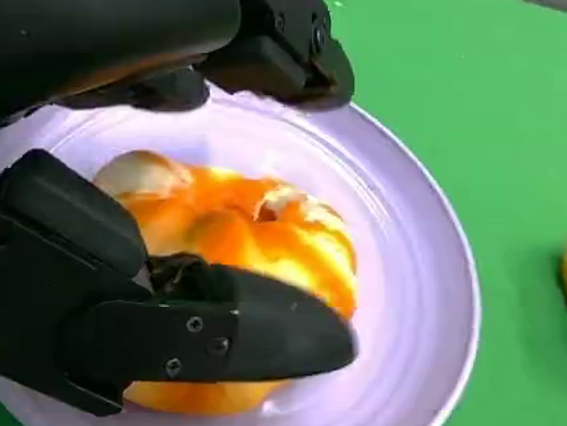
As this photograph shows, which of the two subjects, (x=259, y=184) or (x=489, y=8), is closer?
(x=259, y=184)

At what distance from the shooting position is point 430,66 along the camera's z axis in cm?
36.0

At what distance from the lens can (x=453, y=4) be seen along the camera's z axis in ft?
1.444

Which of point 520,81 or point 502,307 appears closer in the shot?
point 502,307

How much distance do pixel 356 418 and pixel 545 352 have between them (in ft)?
0.347

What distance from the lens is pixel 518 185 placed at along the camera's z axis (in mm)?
306

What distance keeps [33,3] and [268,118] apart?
0.208 meters

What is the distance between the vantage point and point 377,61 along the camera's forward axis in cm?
34.2

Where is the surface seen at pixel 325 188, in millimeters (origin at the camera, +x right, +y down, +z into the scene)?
(20, -12, 247)

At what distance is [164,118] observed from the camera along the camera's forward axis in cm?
24.4

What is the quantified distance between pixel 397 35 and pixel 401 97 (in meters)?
0.077

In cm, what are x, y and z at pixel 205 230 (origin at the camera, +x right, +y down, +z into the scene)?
(-2.4, 0.5, 15.7)

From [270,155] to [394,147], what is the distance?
0.059 meters

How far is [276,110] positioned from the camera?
0.266 metres

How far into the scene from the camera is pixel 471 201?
0.284 meters

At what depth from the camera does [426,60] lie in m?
0.363

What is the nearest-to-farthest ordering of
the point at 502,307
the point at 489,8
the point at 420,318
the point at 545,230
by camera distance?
the point at 420,318
the point at 502,307
the point at 545,230
the point at 489,8

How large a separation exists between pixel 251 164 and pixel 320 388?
105mm

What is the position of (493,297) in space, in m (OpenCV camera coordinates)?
(0.096, 0.038, 0.246)

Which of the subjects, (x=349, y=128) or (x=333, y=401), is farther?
(x=349, y=128)

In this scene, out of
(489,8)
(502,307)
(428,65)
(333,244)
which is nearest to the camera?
(333,244)

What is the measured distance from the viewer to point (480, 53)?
1.298 ft

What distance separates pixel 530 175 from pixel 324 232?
0.627ft
